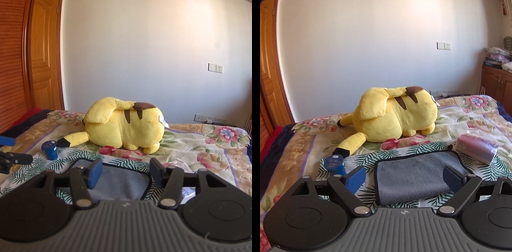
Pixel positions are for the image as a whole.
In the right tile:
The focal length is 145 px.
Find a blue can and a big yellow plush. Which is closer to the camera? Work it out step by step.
Blue can: pixel (335, 164), depth ≈ 38.6 cm
Big yellow plush: pixel (394, 118), depth ≈ 58.5 cm
Comparison: 38.6 < 58.5
Closer to the camera: blue can
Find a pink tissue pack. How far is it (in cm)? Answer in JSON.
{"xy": [477, 150], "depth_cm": 45.2}
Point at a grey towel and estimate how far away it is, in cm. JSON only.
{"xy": [414, 174], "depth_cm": 41.9}
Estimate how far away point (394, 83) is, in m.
1.495
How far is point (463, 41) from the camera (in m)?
1.324
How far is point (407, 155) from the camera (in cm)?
51.0
